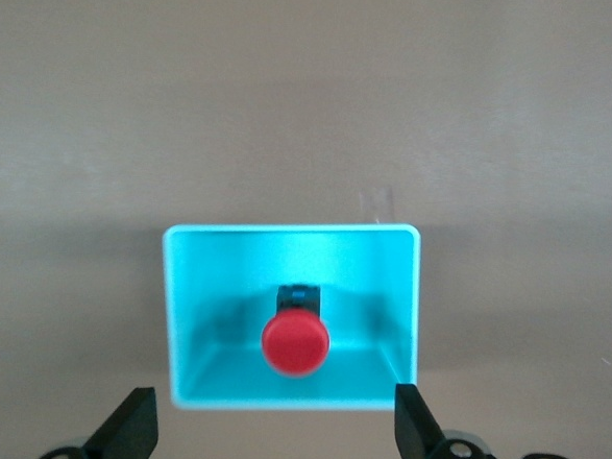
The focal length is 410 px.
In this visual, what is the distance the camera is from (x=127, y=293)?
11.84 inches

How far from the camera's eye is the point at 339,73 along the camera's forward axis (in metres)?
0.287

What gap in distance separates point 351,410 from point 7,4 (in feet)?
1.262

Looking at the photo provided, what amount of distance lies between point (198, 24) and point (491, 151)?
225mm

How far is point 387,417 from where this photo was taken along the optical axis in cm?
30.7

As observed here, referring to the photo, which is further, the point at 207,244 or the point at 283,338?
the point at 207,244

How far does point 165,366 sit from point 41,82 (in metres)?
0.226

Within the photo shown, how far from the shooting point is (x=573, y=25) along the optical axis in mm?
283

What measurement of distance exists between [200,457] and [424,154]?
28.8 centimetres

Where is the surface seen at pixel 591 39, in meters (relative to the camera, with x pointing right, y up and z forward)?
(0.198, 0.132, 0.283)

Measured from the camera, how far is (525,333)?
0.300m

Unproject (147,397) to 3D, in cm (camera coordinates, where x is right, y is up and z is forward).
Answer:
(-5.6, -5.9, 13.9)

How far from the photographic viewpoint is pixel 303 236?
11.58 inches

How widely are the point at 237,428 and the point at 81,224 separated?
0.639 ft

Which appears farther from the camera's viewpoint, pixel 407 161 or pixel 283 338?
pixel 407 161

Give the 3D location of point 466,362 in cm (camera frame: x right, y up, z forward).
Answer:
(12.2, -10.1, 30.3)

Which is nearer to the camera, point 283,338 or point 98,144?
point 283,338

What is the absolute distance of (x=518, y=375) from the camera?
303 mm

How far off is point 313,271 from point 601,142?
0.225 meters

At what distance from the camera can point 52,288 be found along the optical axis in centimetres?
30.1

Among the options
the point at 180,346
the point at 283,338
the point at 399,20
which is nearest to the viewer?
the point at 283,338

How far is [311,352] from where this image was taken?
0.709 ft

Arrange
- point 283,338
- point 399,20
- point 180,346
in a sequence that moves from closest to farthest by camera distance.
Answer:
point 283,338 → point 180,346 → point 399,20
